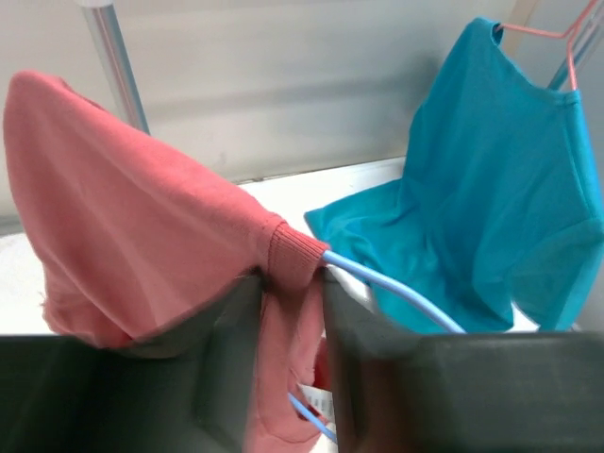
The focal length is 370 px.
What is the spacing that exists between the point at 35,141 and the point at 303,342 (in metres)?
0.149

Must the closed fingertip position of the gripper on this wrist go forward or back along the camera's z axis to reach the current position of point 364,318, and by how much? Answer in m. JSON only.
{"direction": "back", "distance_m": 0.059}

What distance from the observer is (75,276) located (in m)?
0.206

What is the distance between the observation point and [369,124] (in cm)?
76.4

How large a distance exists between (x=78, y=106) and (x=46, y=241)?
0.086m

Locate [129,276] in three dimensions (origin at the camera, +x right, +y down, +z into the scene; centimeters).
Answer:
(-9.4, 2.4, 19.8)

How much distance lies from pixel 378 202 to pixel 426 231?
108 millimetres

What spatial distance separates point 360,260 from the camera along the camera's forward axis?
0.659 m

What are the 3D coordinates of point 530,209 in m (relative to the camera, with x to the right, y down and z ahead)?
(0.263, -0.025, 0.426)

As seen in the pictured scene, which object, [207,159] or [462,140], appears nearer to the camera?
[462,140]

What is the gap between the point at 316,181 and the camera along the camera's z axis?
2.534 feet

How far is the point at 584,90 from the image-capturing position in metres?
0.584

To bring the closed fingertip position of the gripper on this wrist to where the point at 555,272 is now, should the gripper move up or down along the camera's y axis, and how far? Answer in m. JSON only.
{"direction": "down", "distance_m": 0.026}

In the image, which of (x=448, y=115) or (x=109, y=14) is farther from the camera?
(x=448, y=115)

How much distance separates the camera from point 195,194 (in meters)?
0.137

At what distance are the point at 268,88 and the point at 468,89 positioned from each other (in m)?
0.322

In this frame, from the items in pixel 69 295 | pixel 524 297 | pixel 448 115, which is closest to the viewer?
pixel 69 295

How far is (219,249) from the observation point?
0.476ft

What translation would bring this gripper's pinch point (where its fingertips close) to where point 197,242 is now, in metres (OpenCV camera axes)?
(-0.038, -0.012, 0.000)

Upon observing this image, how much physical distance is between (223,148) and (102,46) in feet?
1.424

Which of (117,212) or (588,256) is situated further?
(588,256)

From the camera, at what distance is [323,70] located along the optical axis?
630mm

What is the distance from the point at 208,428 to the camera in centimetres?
7.0

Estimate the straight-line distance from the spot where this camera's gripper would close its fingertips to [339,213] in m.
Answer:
0.569

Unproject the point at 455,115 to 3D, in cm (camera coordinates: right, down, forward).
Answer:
(25.6, -19.8, 62.5)

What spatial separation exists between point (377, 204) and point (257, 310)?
63.4 cm

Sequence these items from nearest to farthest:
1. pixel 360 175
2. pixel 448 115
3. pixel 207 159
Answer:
pixel 448 115 → pixel 207 159 → pixel 360 175
